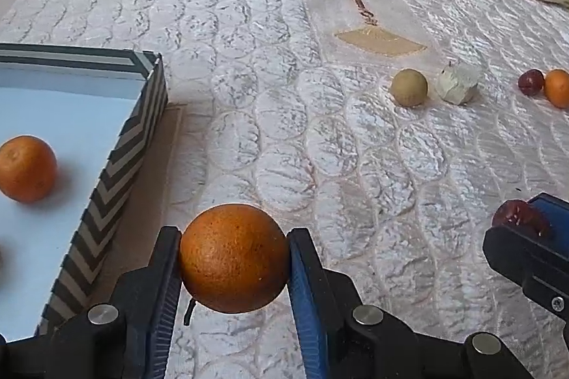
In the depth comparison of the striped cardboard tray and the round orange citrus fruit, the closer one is the round orange citrus fruit.
